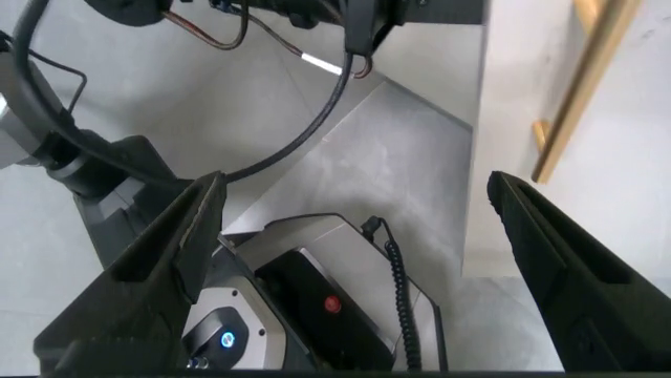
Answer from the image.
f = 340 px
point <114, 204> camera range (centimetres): 56.3
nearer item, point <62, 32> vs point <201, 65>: point <62, 32>
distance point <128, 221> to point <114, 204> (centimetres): 4.1
